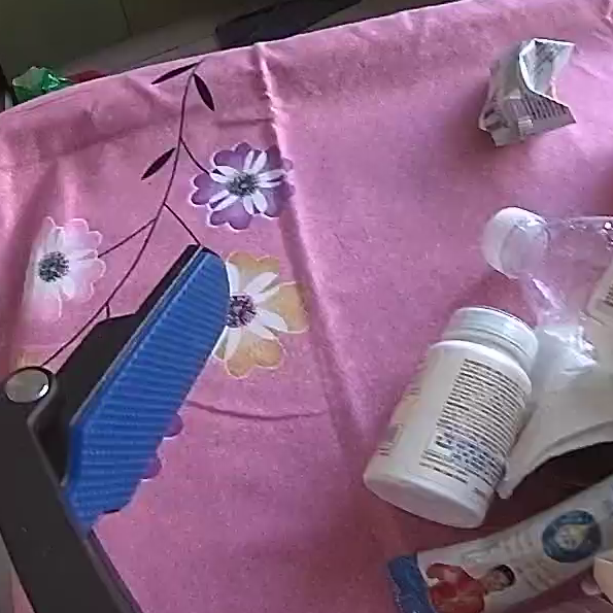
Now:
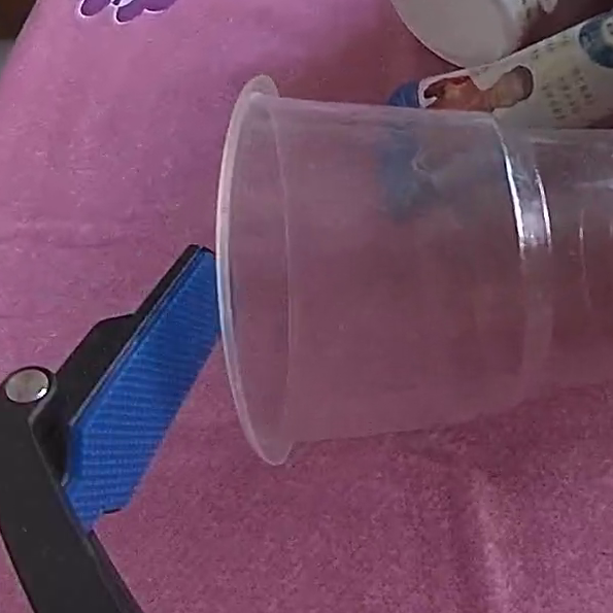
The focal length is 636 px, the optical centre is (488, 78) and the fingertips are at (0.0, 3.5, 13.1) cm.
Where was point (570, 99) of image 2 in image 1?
[539, 578]
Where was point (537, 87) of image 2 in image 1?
[517, 578]
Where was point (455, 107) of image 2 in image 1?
[459, 599]
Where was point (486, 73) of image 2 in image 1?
[474, 565]
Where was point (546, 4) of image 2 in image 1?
[501, 492]
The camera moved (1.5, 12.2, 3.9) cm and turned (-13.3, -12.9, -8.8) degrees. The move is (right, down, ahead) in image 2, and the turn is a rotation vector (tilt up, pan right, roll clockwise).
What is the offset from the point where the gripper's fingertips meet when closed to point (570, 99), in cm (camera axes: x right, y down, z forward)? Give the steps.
Same point in image 1: (539, 578)
Lens distortion: too large to triangulate
Depth by eye ~ 14.8 cm
Right of the camera = (x - centre x) * depth / focal length = (570 - 488) * 14.8 / 636 = 1.9 cm
Down from the camera = (y - centre y) * depth / focal length = (99 - 78) * 14.8 / 636 = 0.5 cm
Offset = (right, down, depth) - fingertips = (1.9, 0.5, 14.8) - (0.0, 3.5, 13.1) = (1.9, -3.0, 1.7) cm
Would closing now pinch that exact spot? no
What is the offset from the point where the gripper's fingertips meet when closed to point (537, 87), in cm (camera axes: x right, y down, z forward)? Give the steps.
Same point in image 1: (517, 578)
Lens distortion: too large to triangulate
Depth by eye ~ 15.1 cm
Right of the camera = (x - centre x) * depth / focal length = (537 - 488) * 15.1 / 636 = 1.2 cm
Down from the camera = (y - centre y) * depth / focal length = (87 - 78) * 15.1 / 636 = 0.2 cm
Offset = (right, down, depth) - fingertips = (1.2, 0.2, 15.1) - (0.0, 3.5, 13.1) = (1.2, -3.3, 2.0) cm
Would closing now pinch that exact spot? no
